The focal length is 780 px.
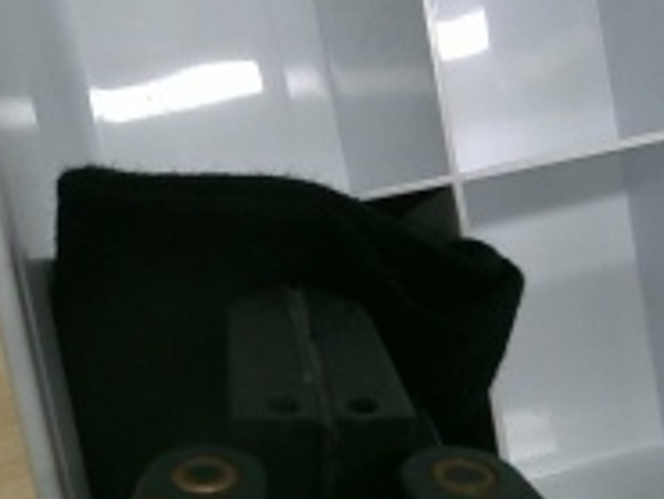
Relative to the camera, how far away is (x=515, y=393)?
0.585ft

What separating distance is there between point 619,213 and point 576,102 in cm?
2.6

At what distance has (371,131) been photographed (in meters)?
0.149

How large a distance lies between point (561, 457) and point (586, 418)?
0.034ft

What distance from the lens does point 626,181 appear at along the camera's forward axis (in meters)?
0.182

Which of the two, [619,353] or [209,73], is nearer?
[209,73]

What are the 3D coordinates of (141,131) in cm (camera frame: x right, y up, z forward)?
(-3.9, 2.5, 15.9)

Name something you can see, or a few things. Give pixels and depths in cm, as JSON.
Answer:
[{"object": "box wall", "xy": [174, 16], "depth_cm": 16.1}]

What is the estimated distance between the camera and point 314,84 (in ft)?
0.550

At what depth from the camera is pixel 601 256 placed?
18.2 cm

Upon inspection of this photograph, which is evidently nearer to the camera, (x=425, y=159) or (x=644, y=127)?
(x=425, y=159)

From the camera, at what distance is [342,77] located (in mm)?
159

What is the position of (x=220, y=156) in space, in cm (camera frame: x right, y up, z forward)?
(-2.4, 1.9, 16.3)

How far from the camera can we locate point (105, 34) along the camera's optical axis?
0.516 ft

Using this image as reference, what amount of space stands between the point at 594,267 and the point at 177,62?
0.331ft

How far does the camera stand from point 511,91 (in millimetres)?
179

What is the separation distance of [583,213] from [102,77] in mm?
108

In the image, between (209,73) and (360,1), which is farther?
(209,73)
